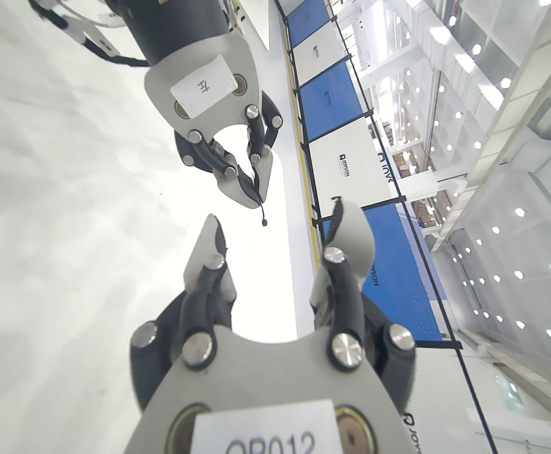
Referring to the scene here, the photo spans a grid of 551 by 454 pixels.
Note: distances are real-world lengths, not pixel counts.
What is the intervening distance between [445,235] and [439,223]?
1.567ft

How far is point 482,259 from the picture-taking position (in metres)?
4.685

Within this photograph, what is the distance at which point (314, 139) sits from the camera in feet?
8.539

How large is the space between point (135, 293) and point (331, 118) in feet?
9.241

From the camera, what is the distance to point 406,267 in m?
1.585

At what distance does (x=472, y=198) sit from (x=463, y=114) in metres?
1.762

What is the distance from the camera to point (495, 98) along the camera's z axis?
8.467 ft

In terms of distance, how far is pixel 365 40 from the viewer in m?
4.049

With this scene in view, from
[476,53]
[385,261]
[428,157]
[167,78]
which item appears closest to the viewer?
[167,78]

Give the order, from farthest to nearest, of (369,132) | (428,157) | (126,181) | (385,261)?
(428,157)
(369,132)
(385,261)
(126,181)

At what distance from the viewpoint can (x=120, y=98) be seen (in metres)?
0.259

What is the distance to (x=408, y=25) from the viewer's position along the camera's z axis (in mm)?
3696

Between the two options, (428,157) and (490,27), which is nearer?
(490,27)

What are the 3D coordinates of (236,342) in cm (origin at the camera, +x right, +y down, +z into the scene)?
(-1.6, 4.1, 6.0)

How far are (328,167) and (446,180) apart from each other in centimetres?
336.6

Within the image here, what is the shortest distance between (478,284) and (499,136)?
395.7 cm

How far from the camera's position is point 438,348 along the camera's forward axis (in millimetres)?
1302

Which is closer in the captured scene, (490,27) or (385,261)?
(385,261)

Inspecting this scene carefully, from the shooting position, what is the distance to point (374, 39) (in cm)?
412.0

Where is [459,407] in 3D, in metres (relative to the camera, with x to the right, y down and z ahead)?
(0.973, 1.105, 1.081)

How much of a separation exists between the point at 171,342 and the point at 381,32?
5863mm

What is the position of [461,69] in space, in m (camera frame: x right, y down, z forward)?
(2.618, -2.169, 2.902)

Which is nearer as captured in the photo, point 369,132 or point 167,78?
point 167,78
